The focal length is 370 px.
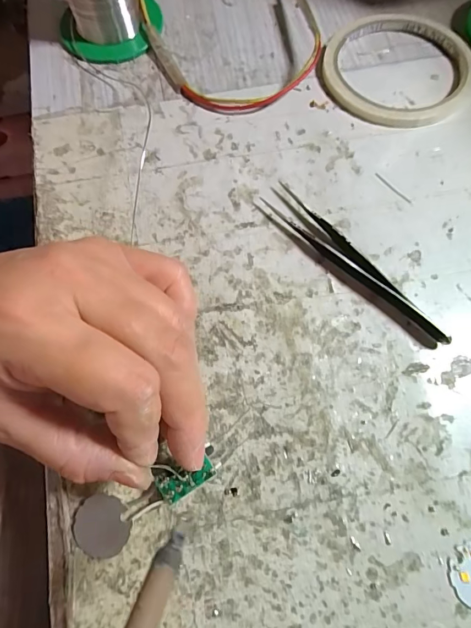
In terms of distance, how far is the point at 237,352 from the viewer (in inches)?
7.15

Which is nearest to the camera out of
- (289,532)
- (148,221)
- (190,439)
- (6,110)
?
(190,439)

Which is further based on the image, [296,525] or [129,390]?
[296,525]

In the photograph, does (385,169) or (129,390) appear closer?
(129,390)

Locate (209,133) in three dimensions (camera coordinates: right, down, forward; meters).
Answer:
(-0.016, -0.108, 0.223)

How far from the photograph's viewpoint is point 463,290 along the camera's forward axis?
0.192 meters

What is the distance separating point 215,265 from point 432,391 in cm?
12.2

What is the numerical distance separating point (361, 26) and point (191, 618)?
0.345 metres

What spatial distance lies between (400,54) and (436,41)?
0.083ft

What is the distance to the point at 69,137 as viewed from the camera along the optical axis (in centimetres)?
22.2

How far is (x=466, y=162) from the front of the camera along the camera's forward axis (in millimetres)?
216

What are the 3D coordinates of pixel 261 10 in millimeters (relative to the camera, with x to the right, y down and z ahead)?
(18, -211, 259)

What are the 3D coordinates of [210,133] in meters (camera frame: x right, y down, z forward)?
(-0.015, -0.108, 0.223)

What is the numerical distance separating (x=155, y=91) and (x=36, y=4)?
0.121m

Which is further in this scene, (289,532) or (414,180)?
(414,180)

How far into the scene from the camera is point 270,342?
0.602ft

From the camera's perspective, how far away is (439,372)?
7.02 inches

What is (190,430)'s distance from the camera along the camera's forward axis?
13.5 cm

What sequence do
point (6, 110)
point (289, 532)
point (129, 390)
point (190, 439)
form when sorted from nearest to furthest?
point (129, 390)
point (190, 439)
point (289, 532)
point (6, 110)

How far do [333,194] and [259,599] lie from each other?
197 millimetres

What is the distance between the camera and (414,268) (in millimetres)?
195

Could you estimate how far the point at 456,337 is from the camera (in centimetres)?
18.4

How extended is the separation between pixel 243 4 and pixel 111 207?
7.22 inches
